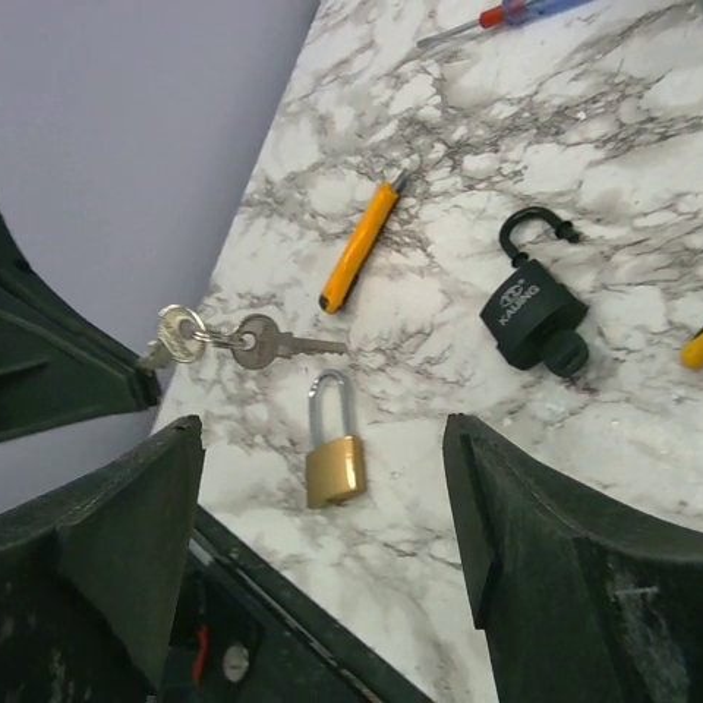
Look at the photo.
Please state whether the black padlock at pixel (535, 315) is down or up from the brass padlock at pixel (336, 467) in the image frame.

up

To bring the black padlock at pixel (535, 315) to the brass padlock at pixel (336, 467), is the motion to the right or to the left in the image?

left

